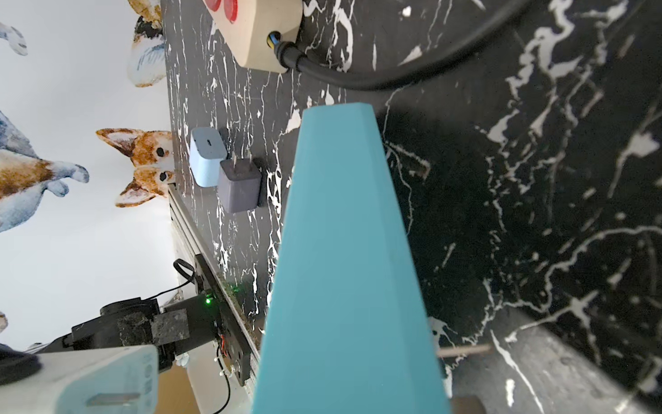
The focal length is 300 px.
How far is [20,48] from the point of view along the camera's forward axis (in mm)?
457

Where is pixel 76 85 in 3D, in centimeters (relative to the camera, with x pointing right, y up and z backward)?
(-39.1, 17.7, -50.6)

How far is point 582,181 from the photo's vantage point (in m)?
0.078

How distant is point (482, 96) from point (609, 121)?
0.036 m

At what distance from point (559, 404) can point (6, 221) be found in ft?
2.433

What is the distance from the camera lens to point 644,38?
6.4 centimetres

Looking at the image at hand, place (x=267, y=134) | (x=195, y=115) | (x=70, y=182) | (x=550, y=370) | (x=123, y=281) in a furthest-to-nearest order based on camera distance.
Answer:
1. (x=123, y=281)
2. (x=70, y=182)
3. (x=195, y=115)
4. (x=267, y=134)
5. (x=550, y=370)

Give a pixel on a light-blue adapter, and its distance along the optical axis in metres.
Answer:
(205, 156), 0.295 metres

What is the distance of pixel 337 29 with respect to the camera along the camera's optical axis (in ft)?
0.482

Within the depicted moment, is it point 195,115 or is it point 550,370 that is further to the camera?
point 195,115

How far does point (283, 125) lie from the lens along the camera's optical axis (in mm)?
205

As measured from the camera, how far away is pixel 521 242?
94 mm

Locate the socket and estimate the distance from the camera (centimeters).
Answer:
[262, 13], 16.0 centimeters

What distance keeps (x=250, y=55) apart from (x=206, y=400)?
0.642 metres

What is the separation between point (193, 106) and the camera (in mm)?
365

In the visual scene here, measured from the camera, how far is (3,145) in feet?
1.623

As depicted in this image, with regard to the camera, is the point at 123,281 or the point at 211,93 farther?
the point at 123,281

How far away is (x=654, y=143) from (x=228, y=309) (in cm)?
41.0

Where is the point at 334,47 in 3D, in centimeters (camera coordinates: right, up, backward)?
(0.2, 7.4, -15.1)
